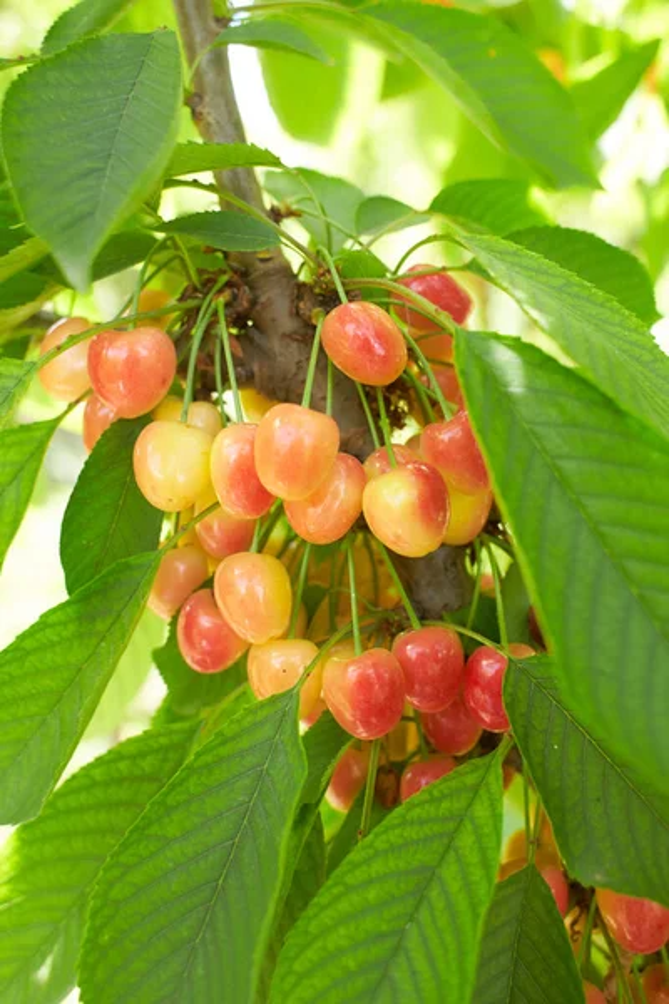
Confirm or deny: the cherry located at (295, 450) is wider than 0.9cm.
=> Yes
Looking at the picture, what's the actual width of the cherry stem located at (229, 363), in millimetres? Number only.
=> 2
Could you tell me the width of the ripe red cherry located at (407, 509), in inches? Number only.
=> 0.8
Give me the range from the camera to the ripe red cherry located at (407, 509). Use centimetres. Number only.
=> 39.3
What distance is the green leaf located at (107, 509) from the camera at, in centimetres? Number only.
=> 45.2
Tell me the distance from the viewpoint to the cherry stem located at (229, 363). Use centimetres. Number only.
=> 42.6
